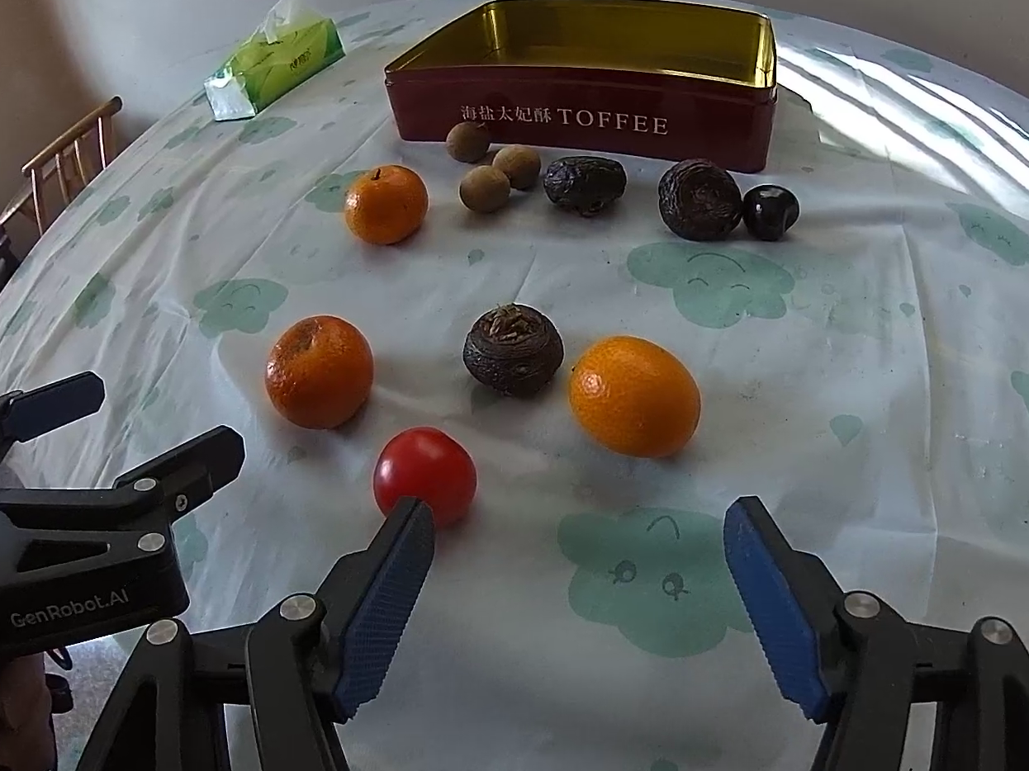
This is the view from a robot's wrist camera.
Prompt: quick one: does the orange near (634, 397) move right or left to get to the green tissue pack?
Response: left

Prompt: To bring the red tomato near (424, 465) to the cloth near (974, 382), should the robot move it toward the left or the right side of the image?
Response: right

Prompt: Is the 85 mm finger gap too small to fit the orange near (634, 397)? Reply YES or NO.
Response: NO

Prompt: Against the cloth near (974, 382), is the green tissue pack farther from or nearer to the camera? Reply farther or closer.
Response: farther

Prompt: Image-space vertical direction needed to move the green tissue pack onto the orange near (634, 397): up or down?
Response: down

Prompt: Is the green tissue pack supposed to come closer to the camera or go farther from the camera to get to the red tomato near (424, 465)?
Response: closer

